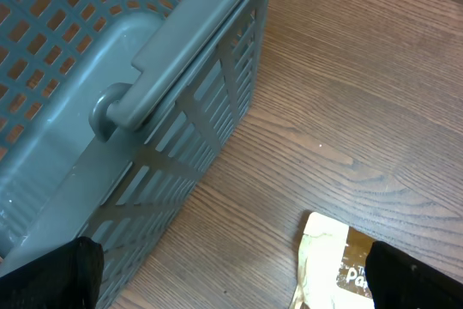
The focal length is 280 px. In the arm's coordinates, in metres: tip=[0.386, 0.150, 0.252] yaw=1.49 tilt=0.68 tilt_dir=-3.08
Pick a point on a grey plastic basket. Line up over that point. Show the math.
Grey plastic basket: at (111, 168)
Where the gripper would land: (252, 227)
Error right in the image ≈ -0.052 m
Error up in the image ≈ 0.032 m
Image right, in the arm's axes = (cos(yaw), sin(yaw)) = (cos(1.49), sin(1.49)) = (0.081, 0.997)
Image up, in the arm's axes = (-sin(yaw), cos(yaw)) = (-0.997, 0.081)
Move = error right * image right + error up * image up = -0.052 * (0.081, 0.997) + 0.032 * (-0.997, 0.081) = (-0.036, -0.049) m
New position = tip + move = (0.386, 0.150) + (-0.036, -0.049) = (0.350, 0.101) m
Length of the move = sqrt((-0.036)^2 + (-0.049)^2) = 0.061 m
Lined up to begin with (within 0.02 m)? 0.061 >= 0.02, so no
